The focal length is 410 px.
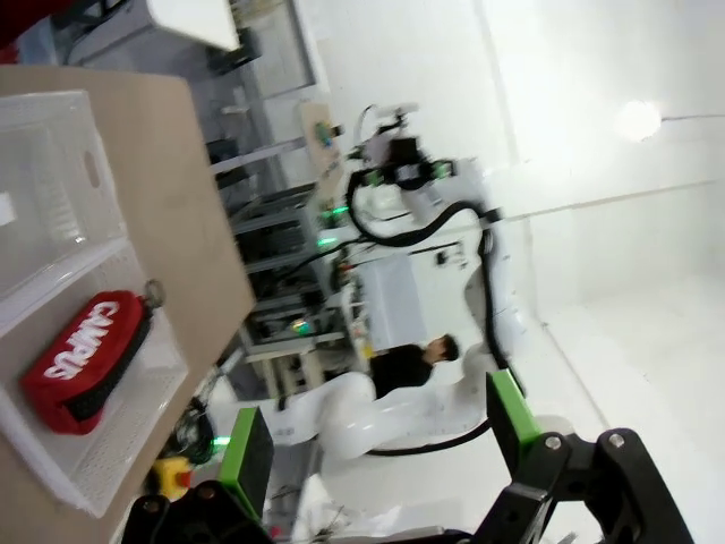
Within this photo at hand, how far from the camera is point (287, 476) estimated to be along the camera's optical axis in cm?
292.9

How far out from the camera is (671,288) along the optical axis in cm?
392.9

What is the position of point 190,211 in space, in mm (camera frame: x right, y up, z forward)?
(-362, 140, 802)

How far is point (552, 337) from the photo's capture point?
414.6 centimetres

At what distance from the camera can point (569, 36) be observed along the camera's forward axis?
327.5cm

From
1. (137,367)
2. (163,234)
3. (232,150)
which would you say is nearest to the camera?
(137,367)

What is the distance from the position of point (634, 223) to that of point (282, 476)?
14.489 feet

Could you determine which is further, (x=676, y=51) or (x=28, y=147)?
(x=676, y=51)

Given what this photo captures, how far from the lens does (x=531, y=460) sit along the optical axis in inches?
3.54

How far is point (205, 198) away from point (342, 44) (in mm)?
3419

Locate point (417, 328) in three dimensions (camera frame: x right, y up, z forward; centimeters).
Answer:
(34.6, -32.3, 263.1)

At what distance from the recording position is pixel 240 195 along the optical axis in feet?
10.268

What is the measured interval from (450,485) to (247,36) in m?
3.720

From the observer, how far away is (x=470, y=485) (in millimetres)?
2686

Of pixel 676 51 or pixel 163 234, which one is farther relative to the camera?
pixel 676 51

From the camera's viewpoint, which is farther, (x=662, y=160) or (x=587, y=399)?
(x=662, y=160)

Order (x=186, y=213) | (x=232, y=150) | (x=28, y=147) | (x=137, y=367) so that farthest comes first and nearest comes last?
(x=232, y=150)
(x=186, y=213)
(x=137, y=367)
(x=28, y=147)

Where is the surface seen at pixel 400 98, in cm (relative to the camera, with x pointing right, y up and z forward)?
(35.7, 175.8, 375.2)

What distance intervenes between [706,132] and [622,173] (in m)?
1.356

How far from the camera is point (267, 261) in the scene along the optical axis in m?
2.594

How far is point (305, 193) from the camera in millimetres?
2702

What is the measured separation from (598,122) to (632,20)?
129.1 cm

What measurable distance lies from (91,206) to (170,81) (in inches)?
18.21
